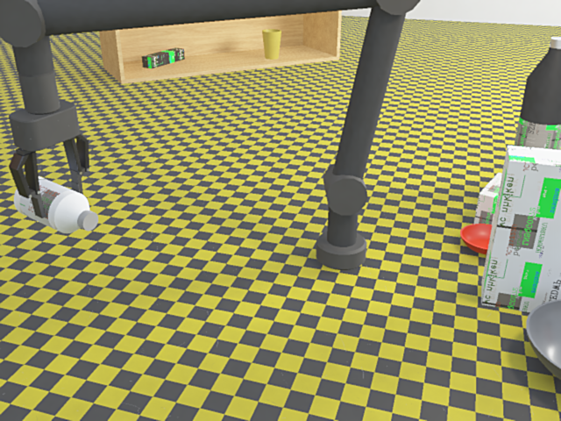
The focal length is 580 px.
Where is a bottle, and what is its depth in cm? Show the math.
Pixel: (60, 208)
Endpoints: (48, 225), (64, 187)
Size in the image = √((64 - 48)² + (225 - 187)²) = 41 px
True size ≈ 6.4 cm
Depth = focal length · true size / size in the image = 580 · 6.4 / 41 = 90.5 cm
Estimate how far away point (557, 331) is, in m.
0.78
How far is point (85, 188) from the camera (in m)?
1.23
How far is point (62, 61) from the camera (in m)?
2.33
